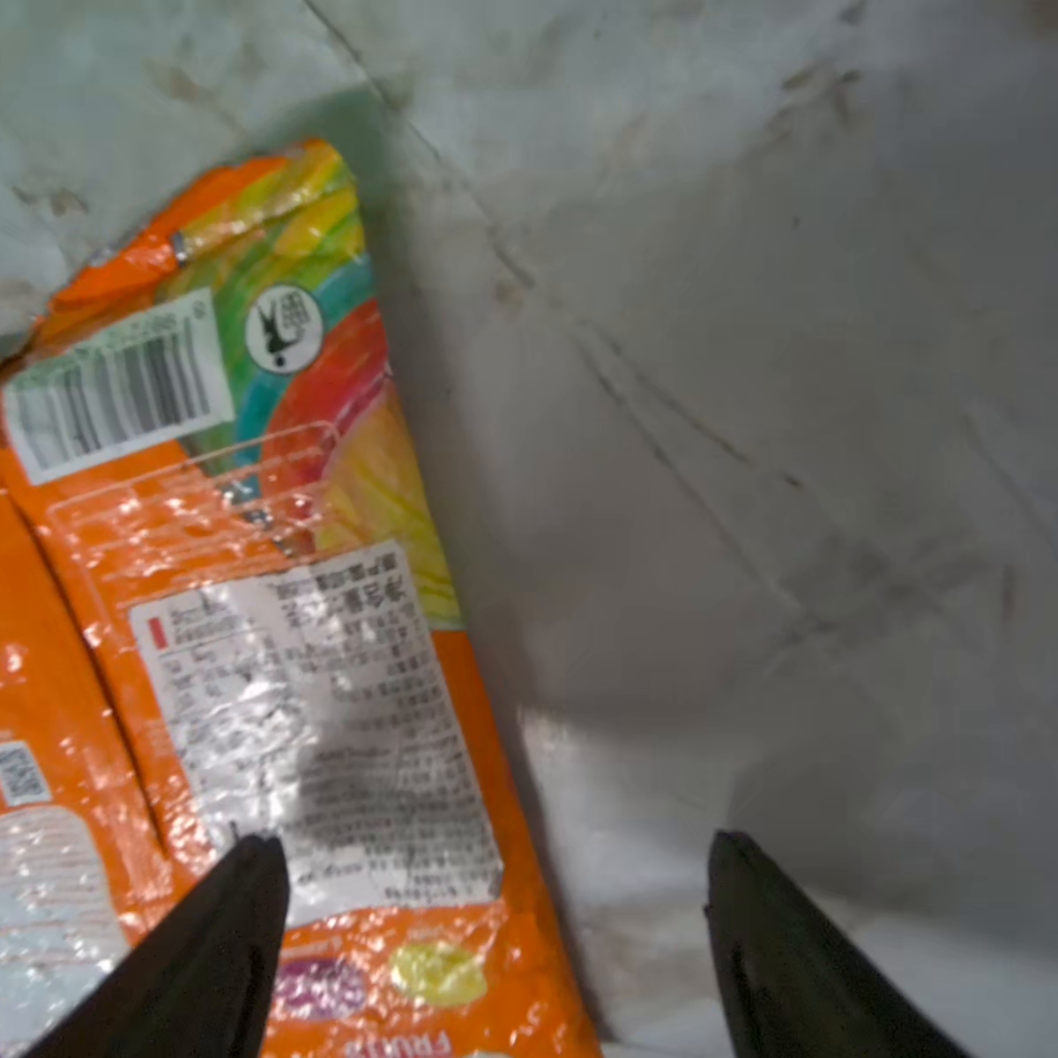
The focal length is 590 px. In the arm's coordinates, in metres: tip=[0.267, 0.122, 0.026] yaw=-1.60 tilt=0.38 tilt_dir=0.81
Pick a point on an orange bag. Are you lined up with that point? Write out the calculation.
Orange bag: pixel (194, 416)
Spot straight below the gripper: (512, 836)
Error right in the picture: about -0.045 m
Error up in the picture: about 0.066 m
Picture right, in the arm's axes = (cos(yaw), sin(yaw)) = (cos(-1.60), sin(-1.60)) = (-0.029, -1.000)
Picture up, in the arm's axes = (-sin(yaw), cos(yaw)) = (1.000, -0.029)
Move = error right * picture right + error up * picture up = -0.045 * (-0.029, -1.000) + 0.066 * (1.000, -0.029) = (0.067, 0.043) m
Goal = tip + move = (0.267, 0.122) + (0.067, 0.043) = (0.334, 0.165) m
Distance to move = sqrt(0.067^2 + 0.043^2) = 0.080 m
Lined up (within 0.02 m)? 0.080 >= 0.02, so no
